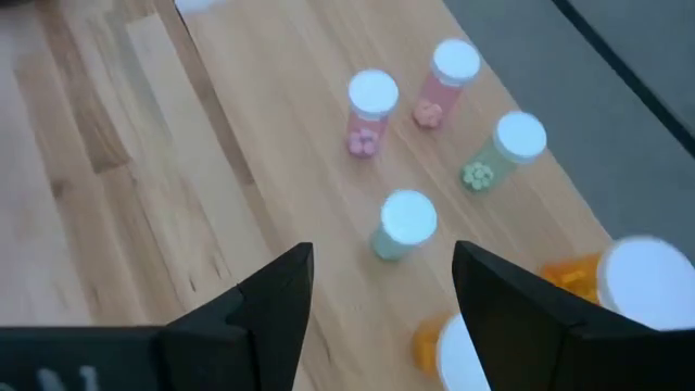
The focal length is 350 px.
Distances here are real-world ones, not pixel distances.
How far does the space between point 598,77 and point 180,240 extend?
5.746ft

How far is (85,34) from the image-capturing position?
43.0 centimetres

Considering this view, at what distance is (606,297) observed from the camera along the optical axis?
158 mm

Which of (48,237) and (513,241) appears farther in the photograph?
(48,237)

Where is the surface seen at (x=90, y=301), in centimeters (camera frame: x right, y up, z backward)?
(-25.1, -10.0, -33.4)

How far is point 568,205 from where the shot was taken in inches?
9.38

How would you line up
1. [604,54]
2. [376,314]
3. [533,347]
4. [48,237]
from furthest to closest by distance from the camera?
1. [604,54]
2. [48,237]
3. [376,314]
4. [533,347]

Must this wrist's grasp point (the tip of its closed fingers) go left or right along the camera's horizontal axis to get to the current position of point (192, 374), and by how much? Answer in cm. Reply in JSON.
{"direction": "left", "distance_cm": 2.9}

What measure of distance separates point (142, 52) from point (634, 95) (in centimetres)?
179.7

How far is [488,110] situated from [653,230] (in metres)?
1.442

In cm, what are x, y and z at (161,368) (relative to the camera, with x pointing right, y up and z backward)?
(-2.0, -1.8, -3.6)

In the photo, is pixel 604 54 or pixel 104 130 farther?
pixel 604 54

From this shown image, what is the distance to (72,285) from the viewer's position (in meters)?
0.338

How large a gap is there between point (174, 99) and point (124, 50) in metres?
0.097

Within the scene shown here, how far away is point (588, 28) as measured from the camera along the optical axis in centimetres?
157.0

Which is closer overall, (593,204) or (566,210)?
(566,210)

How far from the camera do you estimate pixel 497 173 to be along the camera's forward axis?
208 millimetres

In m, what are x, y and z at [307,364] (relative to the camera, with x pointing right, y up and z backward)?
(-0.038, -0.141, -0.297)

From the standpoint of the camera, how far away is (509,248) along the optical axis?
0.226m

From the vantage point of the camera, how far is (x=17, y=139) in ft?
1.251

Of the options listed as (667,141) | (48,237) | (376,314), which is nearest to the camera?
(376,314)

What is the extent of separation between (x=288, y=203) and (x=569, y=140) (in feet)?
4.841

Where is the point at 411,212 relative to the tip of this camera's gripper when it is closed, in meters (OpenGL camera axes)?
(0.017, 0.011, -0.058)

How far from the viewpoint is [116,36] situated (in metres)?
0.431

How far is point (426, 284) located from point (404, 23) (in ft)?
0.660

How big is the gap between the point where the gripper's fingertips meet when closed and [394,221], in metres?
0.058

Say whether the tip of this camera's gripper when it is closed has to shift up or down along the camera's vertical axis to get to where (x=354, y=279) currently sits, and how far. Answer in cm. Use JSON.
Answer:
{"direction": "down", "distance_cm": 3.1}
